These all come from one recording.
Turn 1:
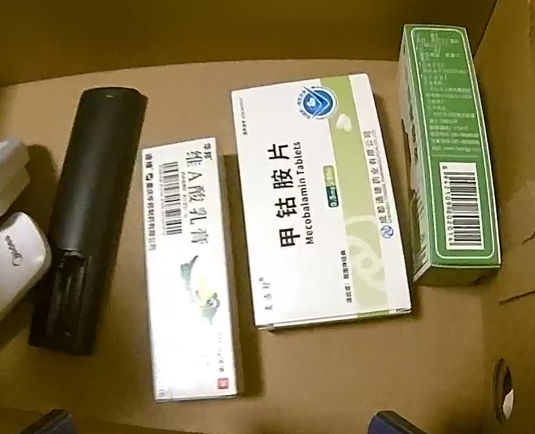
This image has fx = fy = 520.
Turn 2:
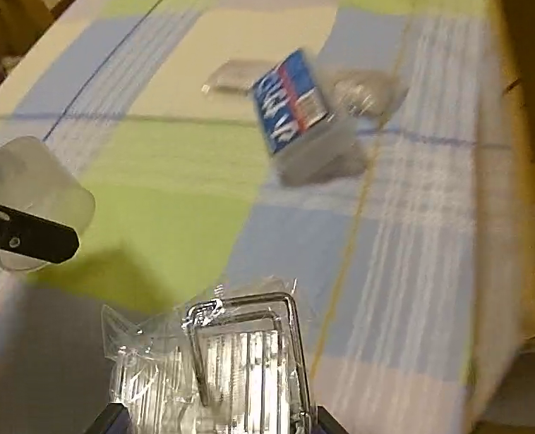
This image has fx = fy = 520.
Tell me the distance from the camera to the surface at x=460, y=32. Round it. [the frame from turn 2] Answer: roughly 42 cm
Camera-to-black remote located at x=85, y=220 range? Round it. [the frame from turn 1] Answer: roughly 26 cm
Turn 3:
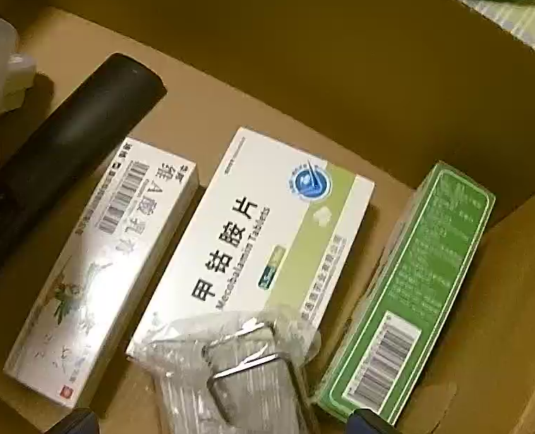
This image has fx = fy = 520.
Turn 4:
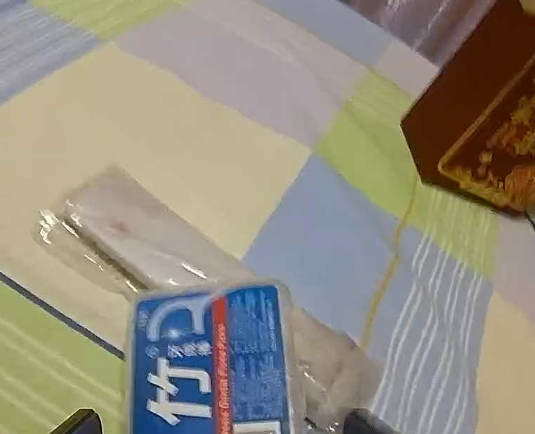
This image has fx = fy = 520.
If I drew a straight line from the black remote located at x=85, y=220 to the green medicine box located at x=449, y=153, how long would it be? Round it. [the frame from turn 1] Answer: roughly 18 cm
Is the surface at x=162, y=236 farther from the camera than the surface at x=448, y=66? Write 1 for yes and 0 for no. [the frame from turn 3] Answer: 1
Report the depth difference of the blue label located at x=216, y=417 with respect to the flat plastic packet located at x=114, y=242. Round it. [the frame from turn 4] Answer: roughly -7 cm
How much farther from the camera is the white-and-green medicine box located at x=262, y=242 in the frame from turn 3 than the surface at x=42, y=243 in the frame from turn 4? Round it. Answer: 4 cm
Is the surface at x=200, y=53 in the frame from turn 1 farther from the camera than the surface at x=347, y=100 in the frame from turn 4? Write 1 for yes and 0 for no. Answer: 0
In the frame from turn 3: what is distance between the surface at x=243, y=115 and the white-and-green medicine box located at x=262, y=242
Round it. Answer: roughly 8 cm
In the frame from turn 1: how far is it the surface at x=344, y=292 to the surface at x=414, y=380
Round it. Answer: roughly 6 cm
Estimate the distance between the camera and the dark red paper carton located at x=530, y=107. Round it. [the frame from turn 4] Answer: roughly 31 cm
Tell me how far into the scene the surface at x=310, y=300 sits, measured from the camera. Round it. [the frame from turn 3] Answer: roughly 22 cm
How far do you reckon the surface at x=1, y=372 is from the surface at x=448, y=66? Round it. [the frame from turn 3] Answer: roughly 24 cm
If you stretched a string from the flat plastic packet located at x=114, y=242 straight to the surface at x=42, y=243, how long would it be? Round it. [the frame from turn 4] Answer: roughly 3 cm
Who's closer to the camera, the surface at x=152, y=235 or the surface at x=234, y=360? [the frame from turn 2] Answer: the surface at x=234, y=360
